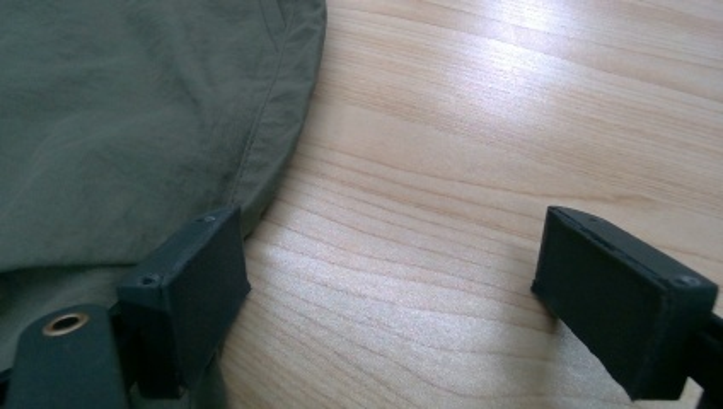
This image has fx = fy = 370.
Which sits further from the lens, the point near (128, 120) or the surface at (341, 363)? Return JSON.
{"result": "point near (128, 120)"}
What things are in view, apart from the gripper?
green fabric, wooden surface
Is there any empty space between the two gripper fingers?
Yes, the fingers are open with a gap between them.
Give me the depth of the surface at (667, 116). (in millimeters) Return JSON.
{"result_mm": 126}
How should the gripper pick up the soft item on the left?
Pinch a fold or edge of the fabric firmly between the fingers and lift it slowly.
